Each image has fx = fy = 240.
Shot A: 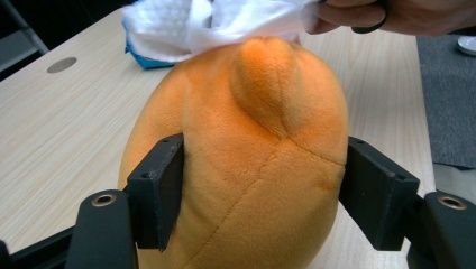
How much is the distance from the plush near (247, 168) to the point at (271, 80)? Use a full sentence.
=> Going straight from the plush near (247, 168) to the point at (271, 80) covers 2.8 cm.
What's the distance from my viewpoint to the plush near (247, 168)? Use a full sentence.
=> The plush near (247, 168) is at a depth of 7.7 cm.
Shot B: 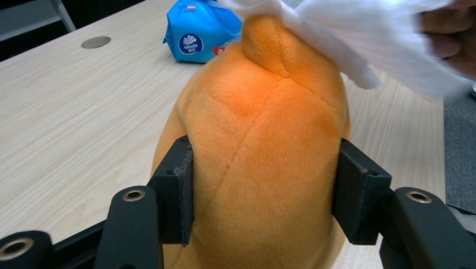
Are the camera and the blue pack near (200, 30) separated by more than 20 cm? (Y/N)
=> Y.
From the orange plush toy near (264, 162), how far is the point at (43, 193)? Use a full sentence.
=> The direct distance between the orange plush toy near (264, 162) and the point at (43, 193) works out to 22.7 cm.
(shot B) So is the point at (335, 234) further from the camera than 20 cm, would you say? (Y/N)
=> N.
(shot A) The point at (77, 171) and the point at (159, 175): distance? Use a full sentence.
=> The Euclidean distance from the point at (77, 171) to the point at (159, 175) measures 21.7 cm.
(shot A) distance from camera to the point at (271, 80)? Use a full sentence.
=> The depth of the point at (271, 80) is 7.3 cm.
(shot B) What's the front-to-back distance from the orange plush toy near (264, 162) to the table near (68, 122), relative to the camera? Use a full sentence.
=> The front-to-back separation from the orange plush toy near (264, 162) back to the table near (68, 122) is 19.7 cm.
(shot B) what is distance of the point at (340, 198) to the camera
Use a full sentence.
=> The point at (340, 198) appears at a camera distance of 8.3 cm.
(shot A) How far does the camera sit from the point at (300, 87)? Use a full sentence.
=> The point at (300, 87) has a depth from the camera of 7.6 cm.
